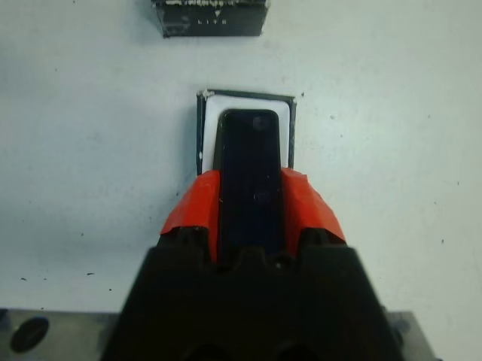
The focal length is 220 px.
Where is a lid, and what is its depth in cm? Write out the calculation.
Position in the image: (208, 19)
Edge pixels: (158, 18), (265, 18)
Size in the image = 265 - 158 = 107 px
Real size ≈ 5.2 cm
Distance from the camera = focal length * real size / size in the image = 220 * 5.2 / 107 = 10.7 cm
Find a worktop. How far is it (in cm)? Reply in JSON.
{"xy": [391, 150], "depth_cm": 14.7}
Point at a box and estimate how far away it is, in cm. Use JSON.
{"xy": [201, 128], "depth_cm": 10.8}
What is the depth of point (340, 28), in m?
0.14
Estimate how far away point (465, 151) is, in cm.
15.4
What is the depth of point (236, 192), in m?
0.10
